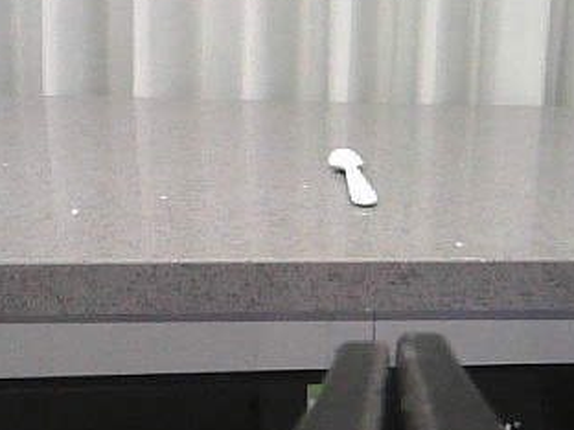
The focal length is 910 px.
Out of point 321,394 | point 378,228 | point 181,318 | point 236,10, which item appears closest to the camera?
point 321,394

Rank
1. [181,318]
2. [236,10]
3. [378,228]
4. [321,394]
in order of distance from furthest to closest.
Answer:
1. [236,10]
2. [378,228]
3. [181,318]
4. [321,394]

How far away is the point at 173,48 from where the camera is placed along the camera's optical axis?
1238 millimetres

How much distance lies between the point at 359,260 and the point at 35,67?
2.544 feet

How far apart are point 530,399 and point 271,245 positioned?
0.225 meters

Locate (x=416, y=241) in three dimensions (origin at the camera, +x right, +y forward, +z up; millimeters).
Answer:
(95, 664, -20)

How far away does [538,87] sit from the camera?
1.224m

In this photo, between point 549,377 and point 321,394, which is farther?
point 549,377

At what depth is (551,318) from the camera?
64.6 cm

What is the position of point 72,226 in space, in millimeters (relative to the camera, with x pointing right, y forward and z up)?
(-155, 691, -8)

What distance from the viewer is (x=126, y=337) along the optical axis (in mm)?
643

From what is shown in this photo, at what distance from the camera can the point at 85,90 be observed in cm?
125.6

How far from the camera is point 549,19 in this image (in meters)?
1.198

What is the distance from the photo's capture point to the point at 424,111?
115.6cm

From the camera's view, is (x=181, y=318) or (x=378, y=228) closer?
(x=181, y=318)

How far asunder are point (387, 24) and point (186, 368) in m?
0.721

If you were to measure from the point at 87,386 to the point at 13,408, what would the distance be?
0.051m

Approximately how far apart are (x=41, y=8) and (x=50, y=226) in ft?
2.009

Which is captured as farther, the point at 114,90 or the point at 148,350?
the point at 114,90

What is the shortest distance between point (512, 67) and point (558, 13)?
0.096 metres

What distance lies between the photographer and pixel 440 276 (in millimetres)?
627

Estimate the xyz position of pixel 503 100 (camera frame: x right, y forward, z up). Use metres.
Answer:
(0.303, 1.249, 0.161)

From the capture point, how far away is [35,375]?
0.650 metres
